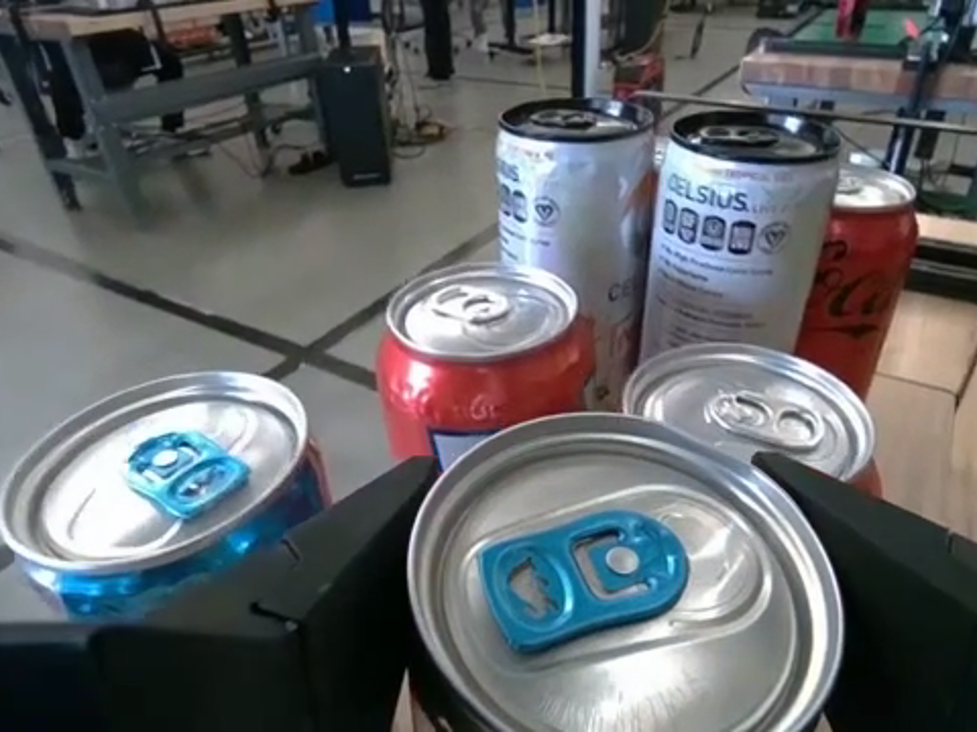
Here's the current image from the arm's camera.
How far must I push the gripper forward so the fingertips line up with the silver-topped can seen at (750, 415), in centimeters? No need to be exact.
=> 4
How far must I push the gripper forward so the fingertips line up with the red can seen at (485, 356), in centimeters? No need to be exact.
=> 7
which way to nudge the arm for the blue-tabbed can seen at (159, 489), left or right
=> left
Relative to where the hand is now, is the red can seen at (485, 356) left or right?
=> left
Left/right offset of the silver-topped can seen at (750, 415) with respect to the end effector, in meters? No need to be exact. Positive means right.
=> 0.04
